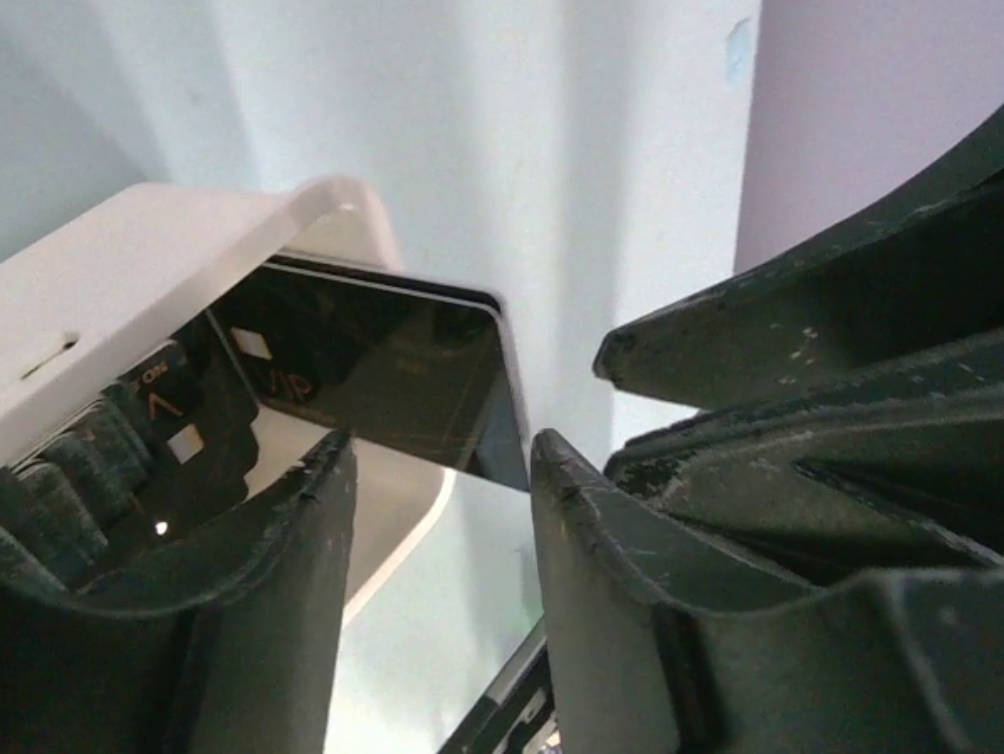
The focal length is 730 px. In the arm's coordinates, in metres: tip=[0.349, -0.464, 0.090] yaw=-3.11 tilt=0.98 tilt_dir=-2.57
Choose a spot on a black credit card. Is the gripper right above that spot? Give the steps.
Black credit card: pixel (368, 350)
Where the gripper would land: (333, 399)
Gap right in the picture ≈ 0.001 m
Gap up in the picture ≈ 0.016 m
Picture right, in the arm's axes = (cos(yaw), sin(yaw)) = (cos(-3.11), sin(-3.11)) = (-1.000, -0.032)
Picture up, in the arm's axes = (-sin(yaw), cos(yaw)) = (0.032, -1.000)
Move = gap right × picture right + gap up × picture up = 0.001 × (-1.000, -0.032) + 0.016 × (0.032, -1.000) = (0.000, -0.016) m
Goal = tip + move = (0.349, -0.464) + (0.000, -0.016) = (0.349, -0.480) m
Distance to move = √(0.000² + (-0.016)²) = 0.016 m
Lined up (within 0.02 m)? 0.016 < 0.02, so yes
